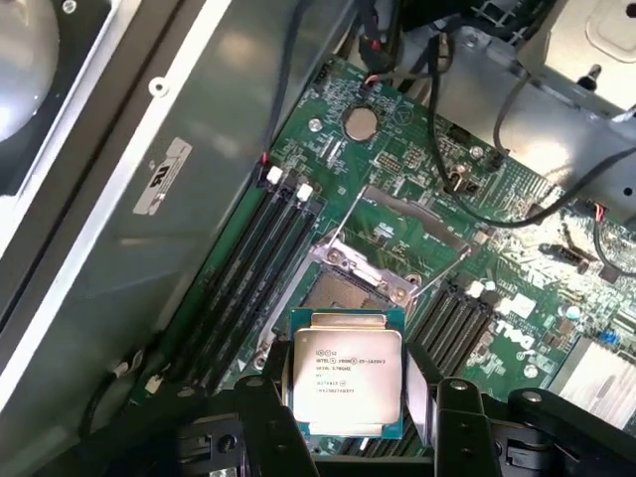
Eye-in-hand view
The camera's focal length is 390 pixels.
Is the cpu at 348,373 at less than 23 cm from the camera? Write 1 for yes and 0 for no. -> 1
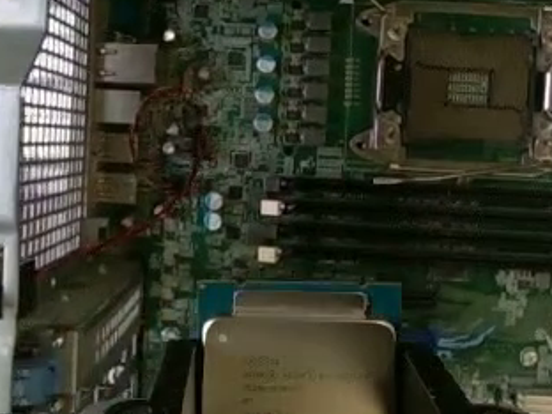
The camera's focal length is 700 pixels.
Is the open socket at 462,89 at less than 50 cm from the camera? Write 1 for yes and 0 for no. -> 1
